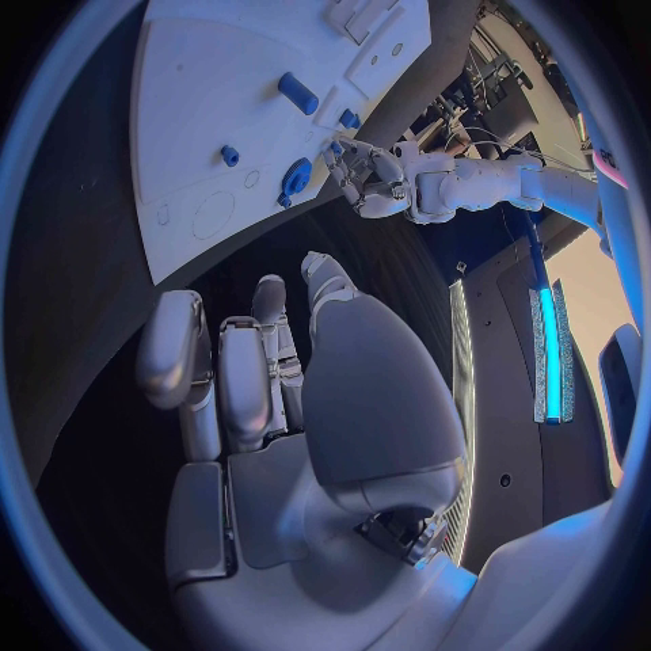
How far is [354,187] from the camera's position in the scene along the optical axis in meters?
0.271

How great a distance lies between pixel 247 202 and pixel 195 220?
3.39 inches

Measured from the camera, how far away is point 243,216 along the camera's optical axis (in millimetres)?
253

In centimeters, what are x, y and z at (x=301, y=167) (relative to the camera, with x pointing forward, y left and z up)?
(25.4, 3.0, 20.5)

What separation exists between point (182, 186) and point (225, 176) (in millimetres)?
54

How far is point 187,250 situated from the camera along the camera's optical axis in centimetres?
19.6

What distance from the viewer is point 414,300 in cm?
162.7

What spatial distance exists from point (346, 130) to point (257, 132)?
0.208 meters

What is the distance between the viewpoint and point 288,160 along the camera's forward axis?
0.750 feet

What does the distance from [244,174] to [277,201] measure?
123 millimetres

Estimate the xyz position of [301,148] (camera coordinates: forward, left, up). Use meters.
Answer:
(0.228, 0.028, 0.215)

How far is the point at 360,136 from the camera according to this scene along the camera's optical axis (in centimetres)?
33.8

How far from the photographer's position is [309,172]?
278 millimetres

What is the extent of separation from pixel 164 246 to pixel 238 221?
0.122 metres

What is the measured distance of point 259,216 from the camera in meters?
0.294

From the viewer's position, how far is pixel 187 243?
0.188 m

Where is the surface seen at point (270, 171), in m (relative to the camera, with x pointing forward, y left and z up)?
(0.219, 0.070, 0.174)

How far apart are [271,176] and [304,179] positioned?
0.222 feet
